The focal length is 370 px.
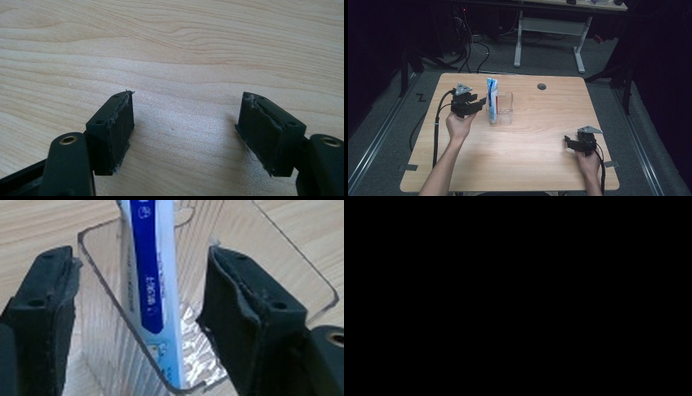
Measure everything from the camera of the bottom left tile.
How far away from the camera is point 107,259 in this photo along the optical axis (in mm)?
190

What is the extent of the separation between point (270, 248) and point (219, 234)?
3.5 cm

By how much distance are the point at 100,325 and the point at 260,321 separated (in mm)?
130

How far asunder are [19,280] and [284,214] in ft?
0.932

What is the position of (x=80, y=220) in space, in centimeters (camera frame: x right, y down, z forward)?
(-8.8, -7.4, 34.0)

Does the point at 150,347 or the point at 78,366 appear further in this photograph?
the point at 78,366

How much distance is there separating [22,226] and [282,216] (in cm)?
27.0

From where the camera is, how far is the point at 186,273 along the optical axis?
0.874 feet

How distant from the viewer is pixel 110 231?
184mm

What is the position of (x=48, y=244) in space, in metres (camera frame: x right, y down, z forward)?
(-0.111, -0.047, 0.313)

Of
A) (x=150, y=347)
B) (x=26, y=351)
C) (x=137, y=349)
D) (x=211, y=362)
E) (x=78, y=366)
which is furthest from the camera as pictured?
(x=211, y=362)

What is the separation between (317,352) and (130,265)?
0.103 m

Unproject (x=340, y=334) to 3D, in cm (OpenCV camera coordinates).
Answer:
(3.1, 0.6, 7.6)

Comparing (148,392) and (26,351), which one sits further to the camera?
(148,392)

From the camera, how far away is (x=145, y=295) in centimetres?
16.6

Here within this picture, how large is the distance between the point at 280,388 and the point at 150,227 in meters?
0.088

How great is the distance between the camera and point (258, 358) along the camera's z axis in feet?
0.265

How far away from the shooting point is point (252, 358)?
82 millimetres

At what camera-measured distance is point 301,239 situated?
0.392 metres

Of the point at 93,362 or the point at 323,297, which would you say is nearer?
the point at 323,297

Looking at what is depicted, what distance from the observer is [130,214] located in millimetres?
147

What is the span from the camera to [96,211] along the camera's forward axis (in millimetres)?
354

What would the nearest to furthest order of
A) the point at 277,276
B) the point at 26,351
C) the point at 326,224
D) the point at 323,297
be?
the point at 26,351 → the point at 323,297 → the point at 277,276 → the point at 326,224
